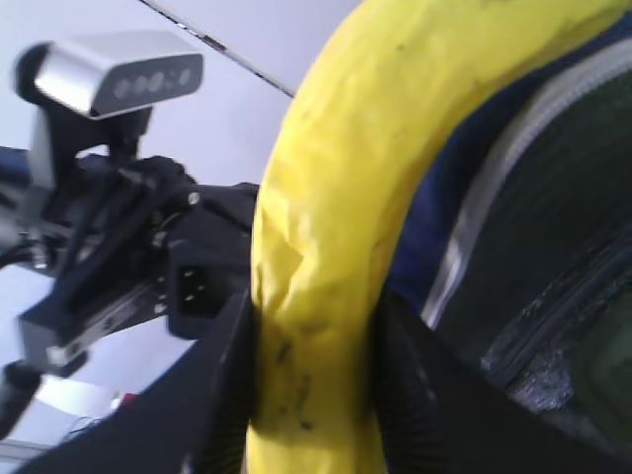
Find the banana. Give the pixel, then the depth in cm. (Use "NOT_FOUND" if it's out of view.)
(327, 227), 9.4 cm
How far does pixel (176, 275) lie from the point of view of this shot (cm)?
19.6 cm.
